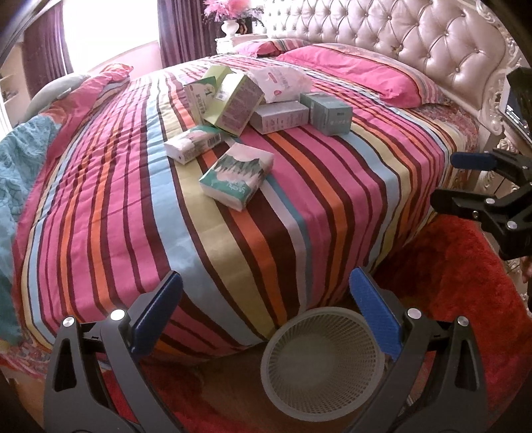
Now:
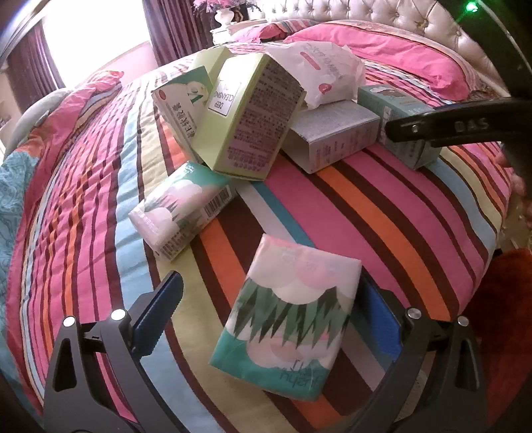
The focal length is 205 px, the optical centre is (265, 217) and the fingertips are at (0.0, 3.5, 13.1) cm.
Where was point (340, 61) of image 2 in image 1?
[290, 78]
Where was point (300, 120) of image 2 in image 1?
[260, 107]
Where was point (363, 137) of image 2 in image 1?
[297, 118]
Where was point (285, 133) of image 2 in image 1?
[251, 113]
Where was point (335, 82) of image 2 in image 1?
[284, 89]
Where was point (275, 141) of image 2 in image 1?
[246, 116]
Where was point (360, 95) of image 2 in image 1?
[301, 97]
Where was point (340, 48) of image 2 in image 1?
[295, 70]
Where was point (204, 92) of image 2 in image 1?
[213, 90]
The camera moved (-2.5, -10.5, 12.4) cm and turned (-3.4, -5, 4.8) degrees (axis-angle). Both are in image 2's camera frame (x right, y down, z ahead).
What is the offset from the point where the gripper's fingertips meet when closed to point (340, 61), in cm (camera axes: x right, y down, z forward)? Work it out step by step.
In image 1: (290, 78)
Lens distortion: too large to triangulate
Estimated depth ≈ 14.4 cm
Right of the camera ≈ 7.1 cm
Down from the camera ≈ -14.8 cm
From the fingertips = (right, down, depth) − fingertips = (7.1, -14.8, 14.4) − (0.0, 3.5, 13.1) = (7.1, -18.3, 1.3) cm
Between the fingers? no
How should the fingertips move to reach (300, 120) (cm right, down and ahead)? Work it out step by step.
In image 1: (260, 107)
Lens distortion: too large to triangulate
Estimated depth ≈ 14.6 cm
Right of the camera ≈ 2.7 cm
Down from the camera ≈ -7.5 cm
From the fingertips = (right, down, depth) − fingertips = (2.7, -7.5, 14.6) − (0.0, 3.5, 13.1) = (2.7, -11.0, 1.5) cm
Between the fingers? no
